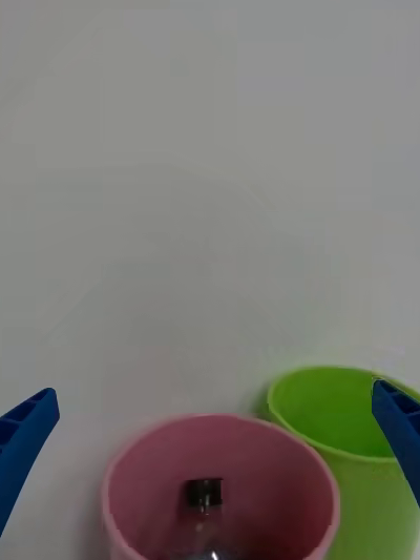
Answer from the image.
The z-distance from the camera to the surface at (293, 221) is 410 mm.
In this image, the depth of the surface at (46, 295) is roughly 279 mm.
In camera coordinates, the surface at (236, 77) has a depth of 333 mm.
